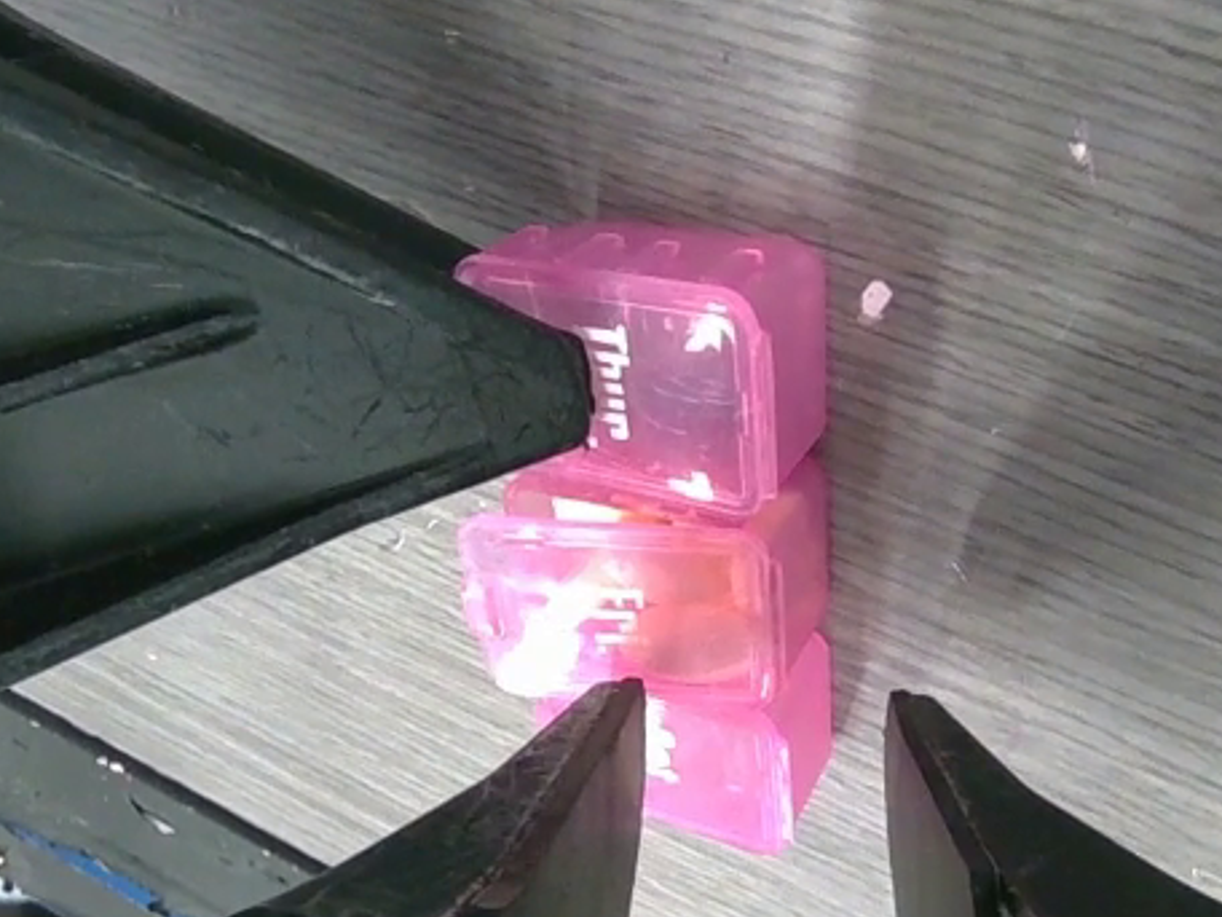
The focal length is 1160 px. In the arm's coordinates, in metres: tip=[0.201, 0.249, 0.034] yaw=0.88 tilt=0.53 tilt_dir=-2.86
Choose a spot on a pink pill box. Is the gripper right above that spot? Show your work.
Pink pill box: pixel (617, 591)
Where the gripper would land: (757, 708)
Offset right in the image ≈ -0.018 m
Offset up in the image ≈ 0.015 m
Image right, in the arm's axes = (cos(yaw), sin(yaw)) = (cos(0.88), sin(0.88)) = (0.637, 0.771)
Image up, in the arm's axes = (-sin(yaw), cos(yaw)) = (-0.771, 0.637)
Move = offset right × image right + offset up × image up = -0.018 × (0.637, 0.771) + 0.015 × (-0.771, 0.637) = (-0.023, -0.004) m
New position = tip + move = (0.201, 0.249) + (-0.023, -0.004) = (0.178, 0.245) m
Length of the move = √((-0.023)² + (-0.004)²) = 0.023 m
Lined up (within 0.02 m)? 0.023 ≥ 0.02, so no
